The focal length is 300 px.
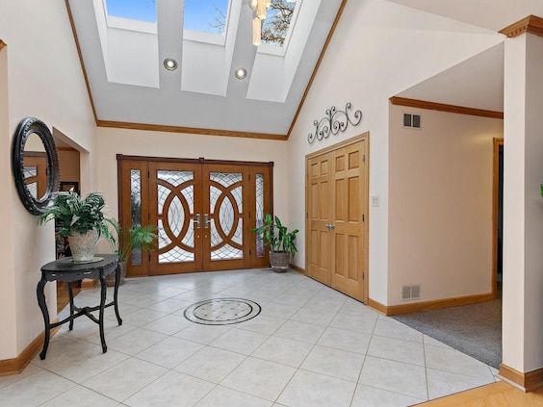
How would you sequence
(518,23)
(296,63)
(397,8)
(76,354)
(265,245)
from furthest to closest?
(265,245)
(296,63)
(397,8)
(76,354)
(518,23)

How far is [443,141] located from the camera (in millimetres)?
3556

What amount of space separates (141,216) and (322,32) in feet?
13.1

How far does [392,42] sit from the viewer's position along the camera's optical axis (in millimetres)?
3250

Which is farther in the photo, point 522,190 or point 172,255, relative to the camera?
point 172,255

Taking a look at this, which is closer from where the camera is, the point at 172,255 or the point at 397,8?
the point at 397,8

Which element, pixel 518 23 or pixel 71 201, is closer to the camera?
pixel 518 23

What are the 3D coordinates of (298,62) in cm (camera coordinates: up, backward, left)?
(216, -463, -41)

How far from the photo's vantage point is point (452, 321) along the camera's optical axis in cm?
321

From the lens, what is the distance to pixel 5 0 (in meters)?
2.12

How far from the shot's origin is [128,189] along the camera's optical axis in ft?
16.4

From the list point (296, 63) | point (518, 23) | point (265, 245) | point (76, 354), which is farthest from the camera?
point (265, 245)

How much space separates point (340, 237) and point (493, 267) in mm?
1891

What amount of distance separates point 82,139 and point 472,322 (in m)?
5.13

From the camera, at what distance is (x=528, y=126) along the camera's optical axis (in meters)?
2.10

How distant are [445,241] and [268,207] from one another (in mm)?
3071

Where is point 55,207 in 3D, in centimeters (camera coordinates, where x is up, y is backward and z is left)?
(-3, -259, 190)

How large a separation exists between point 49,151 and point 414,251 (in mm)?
3945

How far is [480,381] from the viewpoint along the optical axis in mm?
2172

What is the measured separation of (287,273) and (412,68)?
3.65 m

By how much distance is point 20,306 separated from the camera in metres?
2.30

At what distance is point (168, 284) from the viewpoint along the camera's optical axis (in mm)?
4639

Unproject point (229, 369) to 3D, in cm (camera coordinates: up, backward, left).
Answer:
(-125, -226, 32)
